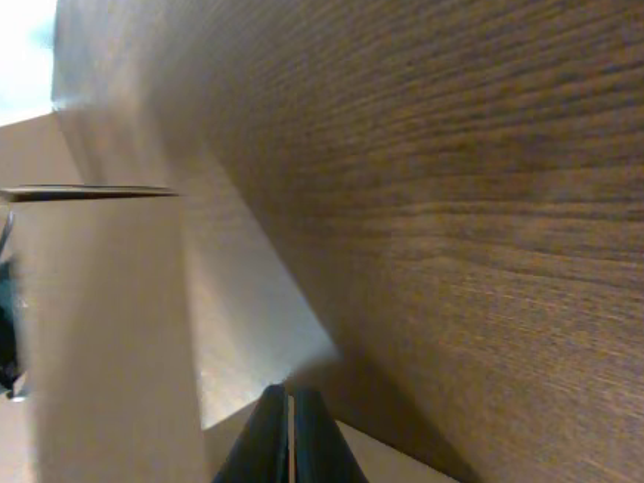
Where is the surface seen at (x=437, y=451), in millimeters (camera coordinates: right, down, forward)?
(43, 78, 182)

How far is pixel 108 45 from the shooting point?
1.145ft

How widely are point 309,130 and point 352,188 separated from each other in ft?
0.088

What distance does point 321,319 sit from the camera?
0.734ft

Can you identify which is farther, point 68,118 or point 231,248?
point 68,118

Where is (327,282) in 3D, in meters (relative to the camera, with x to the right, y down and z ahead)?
(0.002, 0.017, 0.202)

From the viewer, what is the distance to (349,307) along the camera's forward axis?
0.640 feet

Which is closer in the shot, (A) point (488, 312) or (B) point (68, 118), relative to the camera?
(A) point (488, 312)

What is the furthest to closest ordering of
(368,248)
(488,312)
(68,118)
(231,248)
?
(68,118) > (231,248) > (368,248) > (488,312)

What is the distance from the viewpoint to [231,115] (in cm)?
21.7

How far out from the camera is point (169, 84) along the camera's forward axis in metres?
0.272

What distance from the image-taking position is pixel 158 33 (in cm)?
25.3

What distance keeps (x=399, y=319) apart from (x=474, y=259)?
4.8 centimetres

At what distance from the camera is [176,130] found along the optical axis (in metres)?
0.293

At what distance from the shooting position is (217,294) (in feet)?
1.196

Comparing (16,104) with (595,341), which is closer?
(595,341)

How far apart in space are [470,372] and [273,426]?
0.090 meters

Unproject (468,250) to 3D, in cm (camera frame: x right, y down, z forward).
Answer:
(3.8, 0.2, 12.8)

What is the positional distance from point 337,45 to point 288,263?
116 mm

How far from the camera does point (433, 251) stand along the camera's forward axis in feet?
0.456

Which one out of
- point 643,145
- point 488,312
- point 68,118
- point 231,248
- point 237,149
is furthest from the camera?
point 68,118

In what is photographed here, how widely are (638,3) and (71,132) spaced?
832mm

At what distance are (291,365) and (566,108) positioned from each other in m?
0.226
